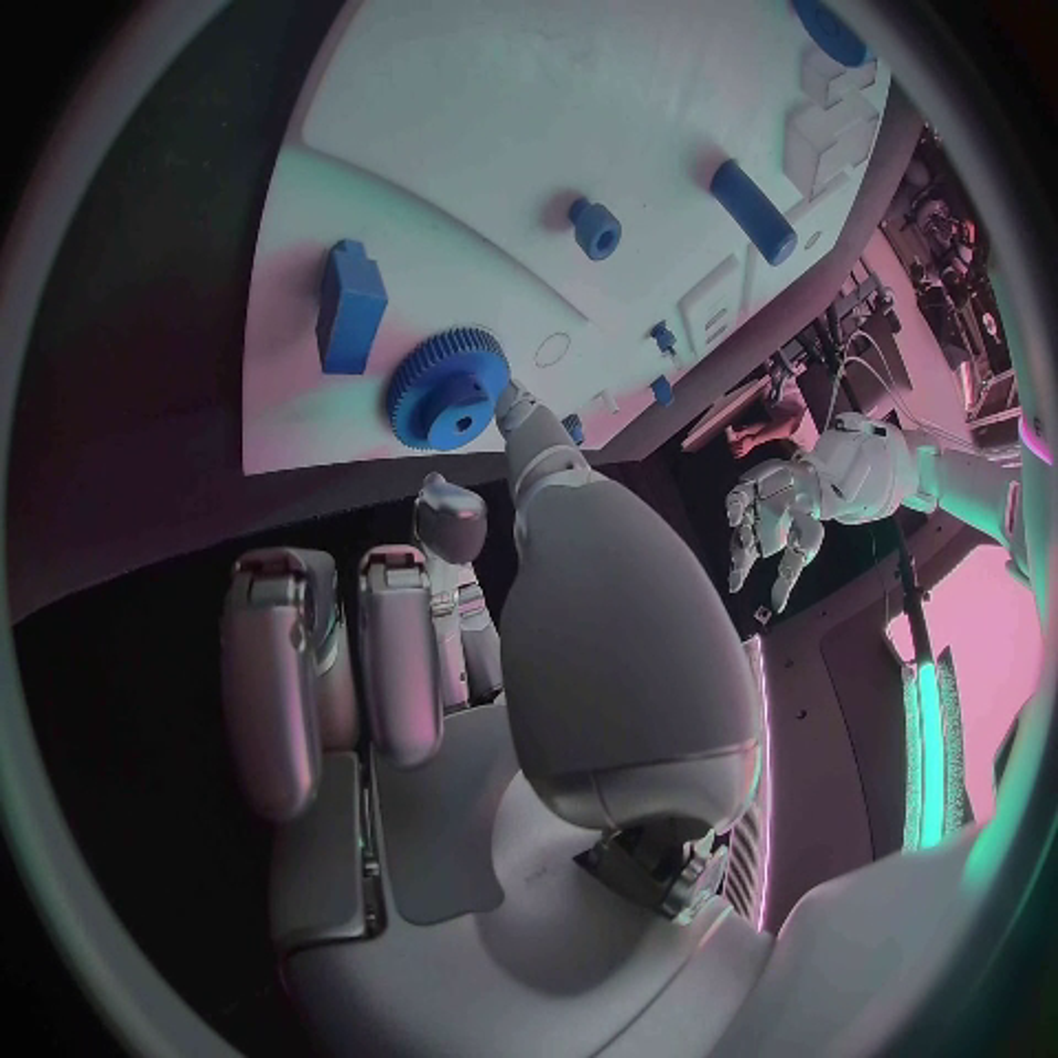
I'd like to know the width of the gear. Use inches. No need to be exact. Write numbers in words. Two inches.
How far off is the blue block from whoever took this picture? Use inches. No need to be exact. Write numbers in words. Two inches.
I'd like the distance from the camera to the gear. Use inches. No need to be exact. Write numbers in words. Four inches.
